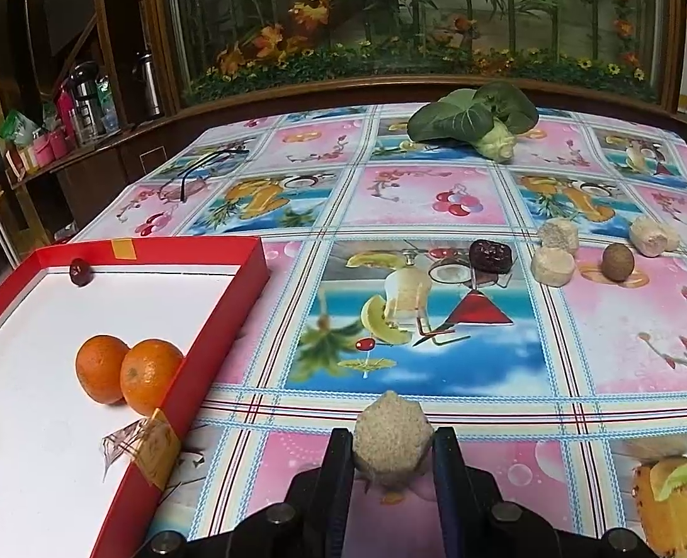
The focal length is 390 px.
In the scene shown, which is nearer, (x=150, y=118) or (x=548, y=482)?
(x=548, y=482)

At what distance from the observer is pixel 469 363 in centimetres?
16.8

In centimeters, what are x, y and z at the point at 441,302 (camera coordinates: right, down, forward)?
(5.2, 1.2, 20.5)

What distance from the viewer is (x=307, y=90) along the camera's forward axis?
3.777ft

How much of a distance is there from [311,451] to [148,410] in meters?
0.075

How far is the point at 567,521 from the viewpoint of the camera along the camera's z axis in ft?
0.328

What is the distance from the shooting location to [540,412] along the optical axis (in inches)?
5.53

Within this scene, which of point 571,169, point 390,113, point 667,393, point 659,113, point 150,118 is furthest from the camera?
point 150,118

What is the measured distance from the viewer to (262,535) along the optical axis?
0.206ft

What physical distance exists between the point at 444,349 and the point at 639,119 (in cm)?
134.6

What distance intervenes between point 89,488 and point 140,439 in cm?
5.3

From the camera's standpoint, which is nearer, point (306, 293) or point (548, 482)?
point (548, 482)

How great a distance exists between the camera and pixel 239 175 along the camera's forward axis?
42.5 cm

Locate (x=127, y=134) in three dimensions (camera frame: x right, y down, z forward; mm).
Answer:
(-838, -581, 1262)

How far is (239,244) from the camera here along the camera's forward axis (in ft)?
0.769

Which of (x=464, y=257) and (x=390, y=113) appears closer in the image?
(x=464, y=257)

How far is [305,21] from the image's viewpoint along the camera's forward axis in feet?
3.521

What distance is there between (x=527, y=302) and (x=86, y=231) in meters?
0.431

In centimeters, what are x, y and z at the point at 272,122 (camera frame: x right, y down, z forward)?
(-11.2, -24.1, 55.8)

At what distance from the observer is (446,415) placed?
0.148 metres

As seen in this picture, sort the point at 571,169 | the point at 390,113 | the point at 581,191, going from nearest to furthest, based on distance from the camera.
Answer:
1. the point at 581,191
2. the point at 571,169
3. the point at 390,113

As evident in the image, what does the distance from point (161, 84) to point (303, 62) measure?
1.816 feet

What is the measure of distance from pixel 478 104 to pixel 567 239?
0.748 ft
